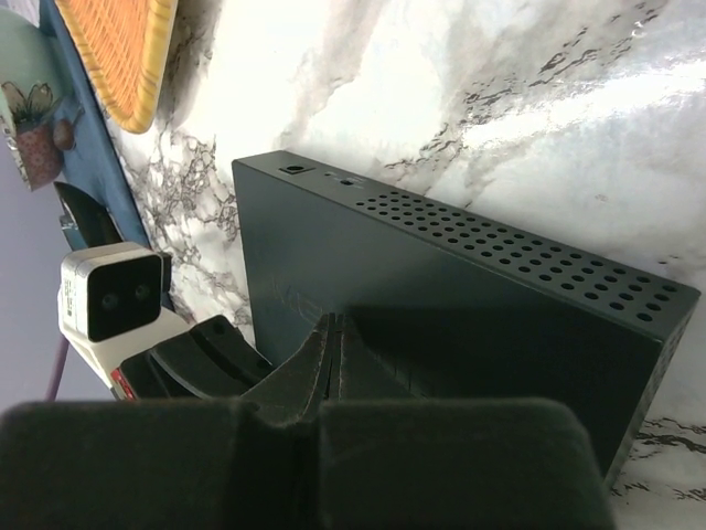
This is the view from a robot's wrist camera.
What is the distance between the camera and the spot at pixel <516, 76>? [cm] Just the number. 10.5
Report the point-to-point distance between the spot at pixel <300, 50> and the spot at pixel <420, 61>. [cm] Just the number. 5.8
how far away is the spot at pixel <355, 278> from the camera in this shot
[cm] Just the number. 13.9
